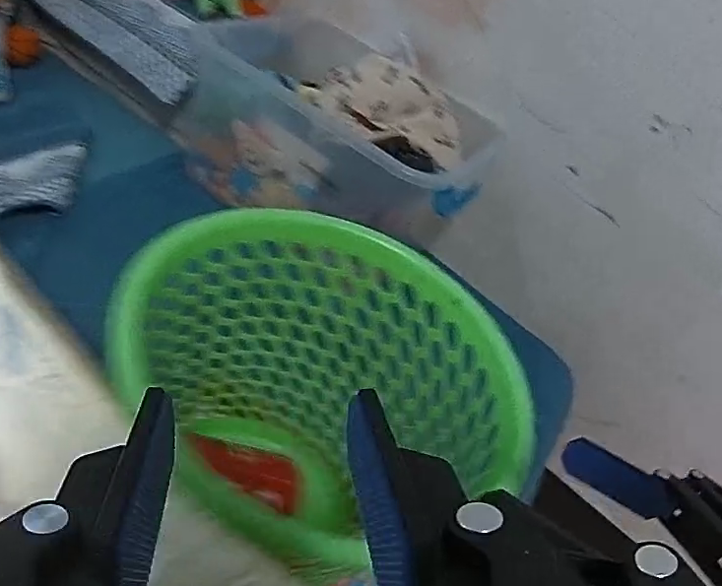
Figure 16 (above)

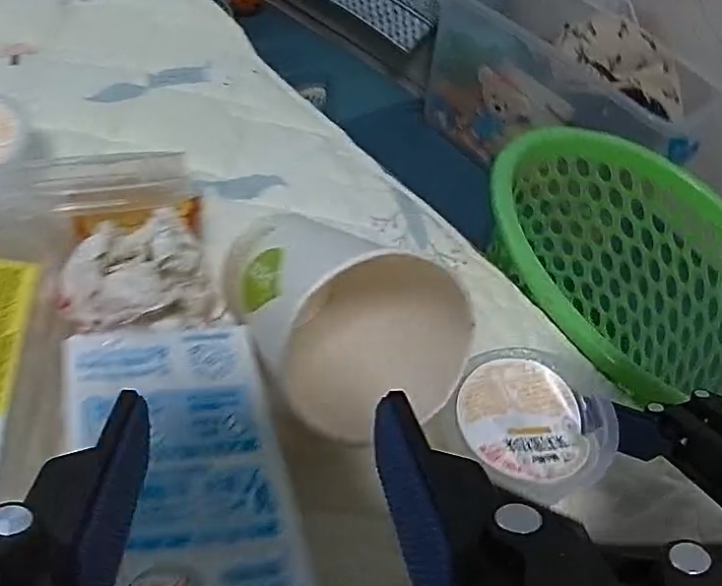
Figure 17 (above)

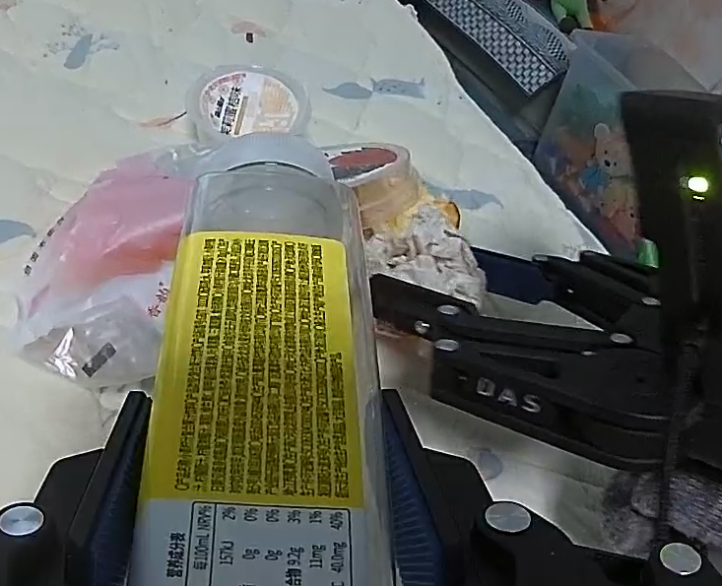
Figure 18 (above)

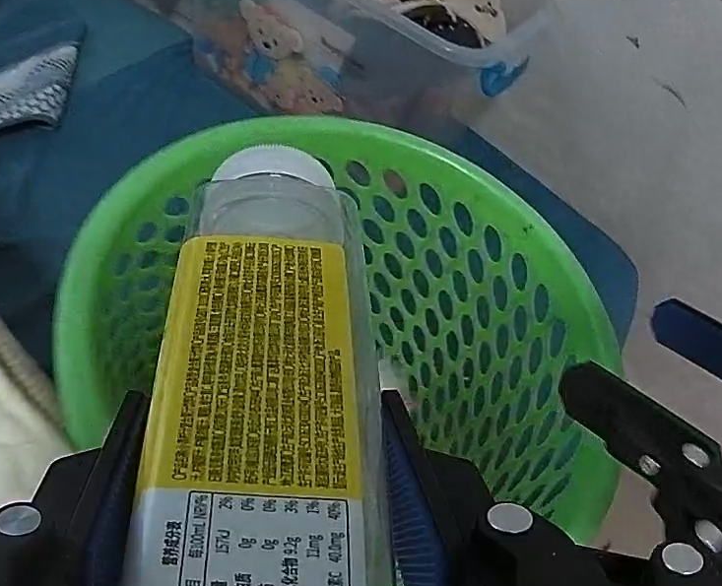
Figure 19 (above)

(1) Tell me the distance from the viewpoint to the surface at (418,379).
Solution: 17.1 inches
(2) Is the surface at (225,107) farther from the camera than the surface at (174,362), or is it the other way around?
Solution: the surface at (225,107)
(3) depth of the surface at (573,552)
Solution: 3.0 inches
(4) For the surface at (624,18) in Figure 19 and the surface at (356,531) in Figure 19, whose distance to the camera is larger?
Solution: the surface at (624,18) in Figure 19
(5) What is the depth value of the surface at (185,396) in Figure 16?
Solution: 19.6 inches
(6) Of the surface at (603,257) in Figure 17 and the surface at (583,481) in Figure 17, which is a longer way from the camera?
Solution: the surface at (603,257) in Figure 17
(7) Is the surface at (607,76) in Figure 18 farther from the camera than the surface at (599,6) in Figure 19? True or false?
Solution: true
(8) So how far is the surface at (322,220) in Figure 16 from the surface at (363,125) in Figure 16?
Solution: 15.2 inches
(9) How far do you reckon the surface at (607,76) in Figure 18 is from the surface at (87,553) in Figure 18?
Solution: 38.2 inches
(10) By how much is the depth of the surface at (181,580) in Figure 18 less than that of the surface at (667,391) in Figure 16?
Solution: 33.7 inches
